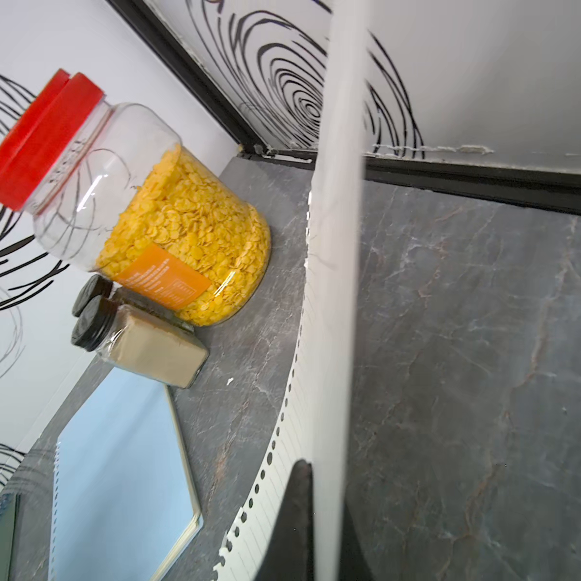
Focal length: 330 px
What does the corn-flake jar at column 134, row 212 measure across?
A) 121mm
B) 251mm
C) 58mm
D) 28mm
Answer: A
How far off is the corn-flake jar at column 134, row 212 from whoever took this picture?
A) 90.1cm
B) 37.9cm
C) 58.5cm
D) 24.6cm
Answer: D
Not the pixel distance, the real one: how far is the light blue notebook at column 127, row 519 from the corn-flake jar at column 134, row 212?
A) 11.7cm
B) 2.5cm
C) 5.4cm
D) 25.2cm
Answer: D
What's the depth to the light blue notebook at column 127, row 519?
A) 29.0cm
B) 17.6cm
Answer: A
